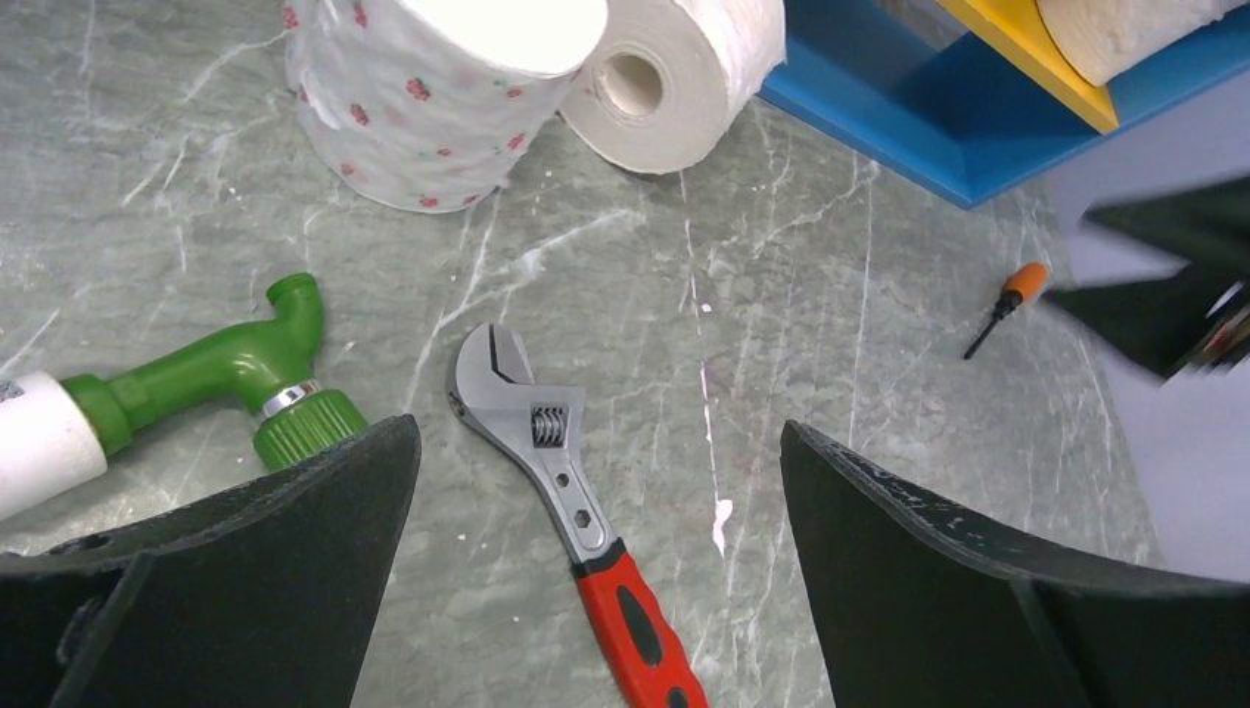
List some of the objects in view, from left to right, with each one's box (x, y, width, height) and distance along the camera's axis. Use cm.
1. white paper roll: [283, 0, 324, 212], 25.0 cm
2. red adjustable wrench: [447, 324, 262, 384], 29.7 cm
3. white paper roll: [560, 0, 226, 174], 34.1 cm
4. blue wooden shelf: [761, 0, 489, 208], 66.6 cm

